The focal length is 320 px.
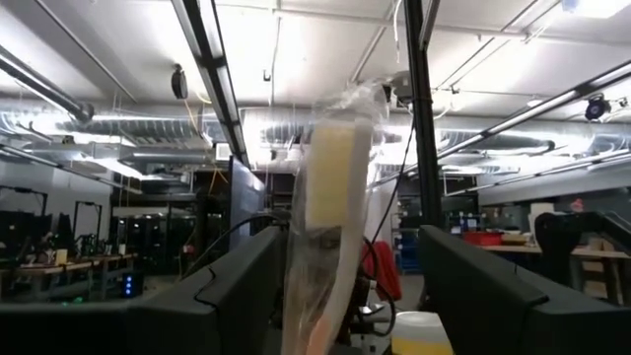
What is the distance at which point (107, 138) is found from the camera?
15.181 ft

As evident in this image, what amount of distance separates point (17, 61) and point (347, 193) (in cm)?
434.9

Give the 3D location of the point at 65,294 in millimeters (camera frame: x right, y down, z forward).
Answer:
(-3492, 1564, 4365)

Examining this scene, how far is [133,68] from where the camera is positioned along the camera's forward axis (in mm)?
3467

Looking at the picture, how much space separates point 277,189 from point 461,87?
315.8 centimetres

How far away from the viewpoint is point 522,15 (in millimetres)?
2791

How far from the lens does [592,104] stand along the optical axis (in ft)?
13.048

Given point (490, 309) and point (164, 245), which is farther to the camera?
point (164, 245)

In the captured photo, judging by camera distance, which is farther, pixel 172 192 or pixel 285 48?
pixel 172 192

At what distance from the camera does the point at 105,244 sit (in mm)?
5173

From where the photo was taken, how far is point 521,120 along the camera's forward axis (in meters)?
4.375

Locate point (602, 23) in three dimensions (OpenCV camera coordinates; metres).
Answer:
(2.611, -1.449, 2.901)

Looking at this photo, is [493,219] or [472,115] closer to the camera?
[472,115]

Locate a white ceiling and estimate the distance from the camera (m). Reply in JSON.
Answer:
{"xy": [315, 39], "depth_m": 3.079}

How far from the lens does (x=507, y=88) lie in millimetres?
3994

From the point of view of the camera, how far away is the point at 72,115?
3.958 m

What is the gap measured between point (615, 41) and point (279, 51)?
3368 mm

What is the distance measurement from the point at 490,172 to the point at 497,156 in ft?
1.020
